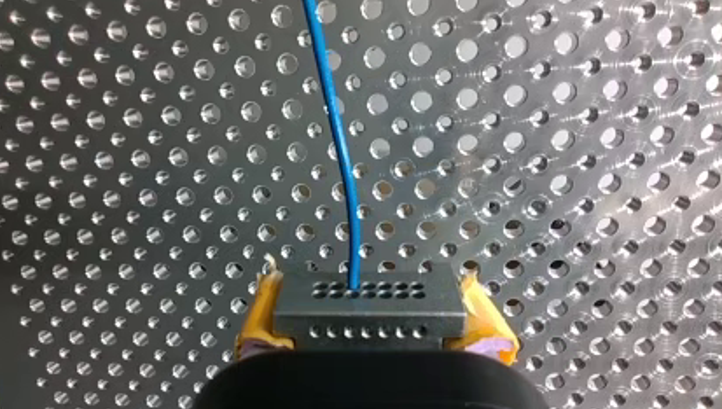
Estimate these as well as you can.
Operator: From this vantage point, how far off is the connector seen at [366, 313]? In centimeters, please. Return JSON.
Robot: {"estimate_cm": 10.9}
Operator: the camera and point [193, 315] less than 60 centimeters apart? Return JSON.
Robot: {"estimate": true}
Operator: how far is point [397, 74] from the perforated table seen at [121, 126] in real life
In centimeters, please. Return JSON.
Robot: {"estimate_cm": 13.8}
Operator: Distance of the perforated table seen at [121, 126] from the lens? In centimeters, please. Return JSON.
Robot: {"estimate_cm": 26.1}
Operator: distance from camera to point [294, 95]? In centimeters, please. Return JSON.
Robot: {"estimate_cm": 24.4}
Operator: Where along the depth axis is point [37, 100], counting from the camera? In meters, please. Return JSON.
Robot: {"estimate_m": 0.266}
